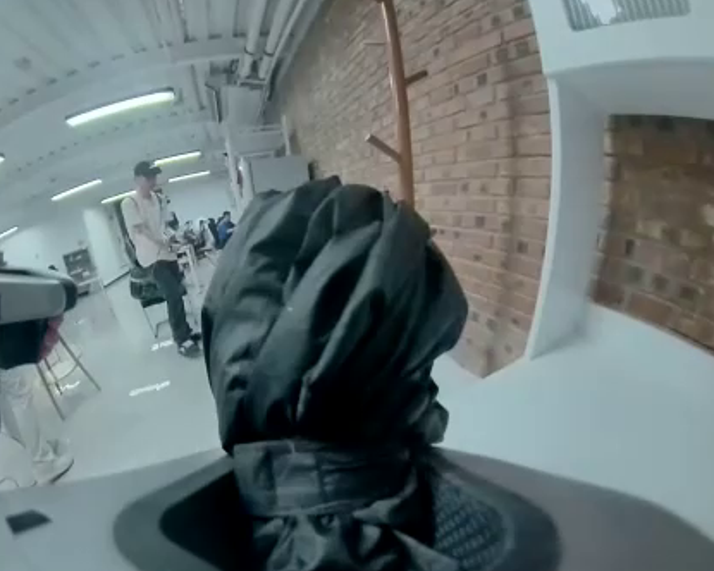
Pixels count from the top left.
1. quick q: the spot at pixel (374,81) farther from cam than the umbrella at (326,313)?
Yes
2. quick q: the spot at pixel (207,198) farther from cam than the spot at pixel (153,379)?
Yes
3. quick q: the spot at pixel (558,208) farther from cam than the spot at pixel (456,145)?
No
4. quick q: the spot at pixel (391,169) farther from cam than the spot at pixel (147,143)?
No
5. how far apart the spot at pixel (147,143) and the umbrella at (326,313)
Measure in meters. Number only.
5.21
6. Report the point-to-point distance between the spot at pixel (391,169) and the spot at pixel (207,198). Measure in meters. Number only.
4.10
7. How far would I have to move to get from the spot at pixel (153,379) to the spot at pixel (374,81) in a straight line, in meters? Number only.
2.51
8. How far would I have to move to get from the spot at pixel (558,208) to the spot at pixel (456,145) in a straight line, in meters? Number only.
0.63
